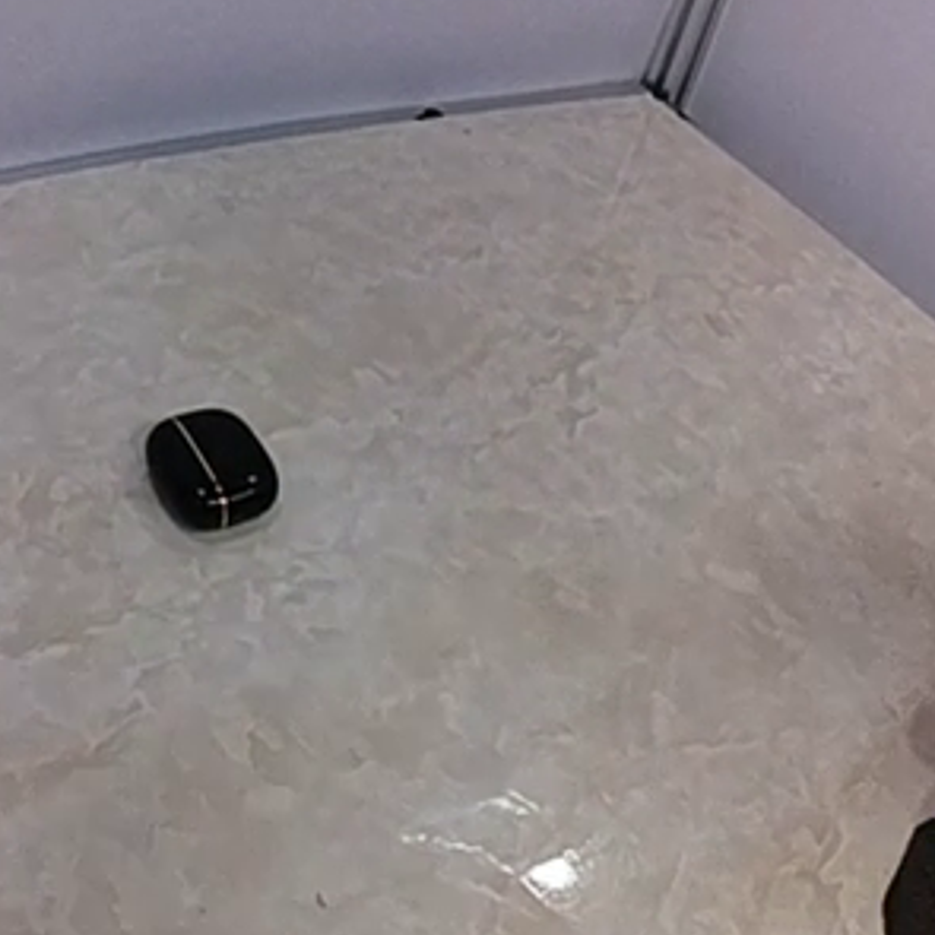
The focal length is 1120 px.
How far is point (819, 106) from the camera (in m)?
0.811
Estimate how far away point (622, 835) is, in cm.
36.2
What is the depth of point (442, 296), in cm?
57.7
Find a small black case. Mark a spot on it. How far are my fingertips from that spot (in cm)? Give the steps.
Where the fingertips would meet: at (429, 911), depth ≈ 9.4 cm
Small black case: at (210, 467), depth ≈ 42.1 cm
Forward = object depth − fingertip depth = 42.1 − 9.4 = 32.7 cm
Right of the fingertips ≈ -7.9 cm
Down from the fingertips ≈ -0.9 cm
Straight-line distance = √(forward² + right² + down²) = √(32.7² + (-7.9)² + (-0.9)²) = 33.7 cm
